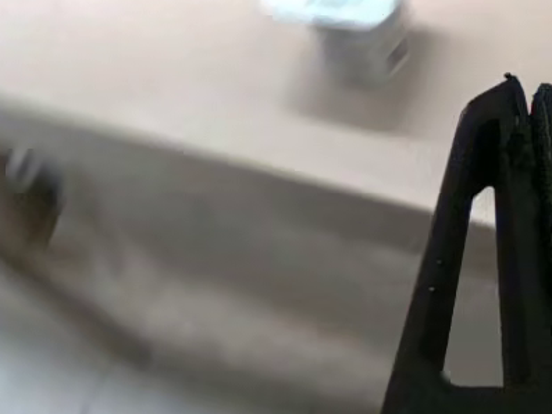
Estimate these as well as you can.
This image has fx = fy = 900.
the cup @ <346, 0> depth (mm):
408
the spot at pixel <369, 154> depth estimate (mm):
437
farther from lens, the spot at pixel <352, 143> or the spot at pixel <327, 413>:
spot at pixel <327, 413>
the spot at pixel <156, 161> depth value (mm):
505
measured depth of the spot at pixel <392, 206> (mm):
427
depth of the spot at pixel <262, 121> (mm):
466
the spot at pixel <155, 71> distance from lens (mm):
502
